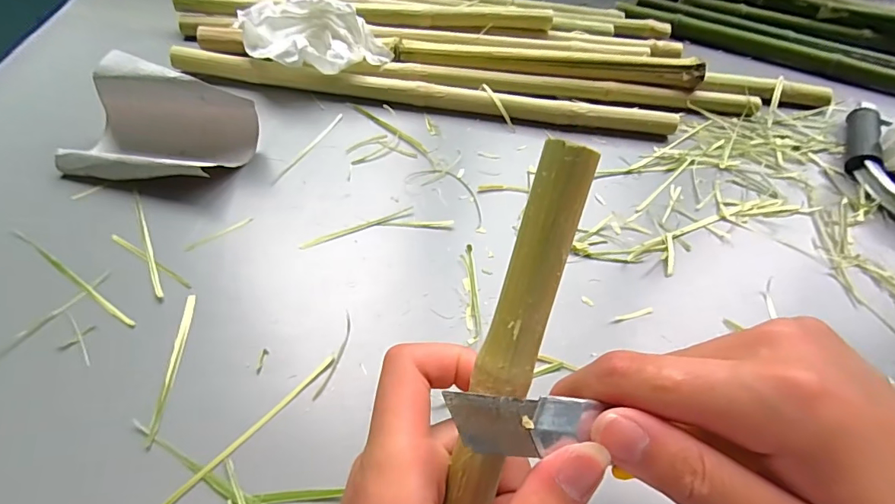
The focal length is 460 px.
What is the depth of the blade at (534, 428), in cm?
14.7
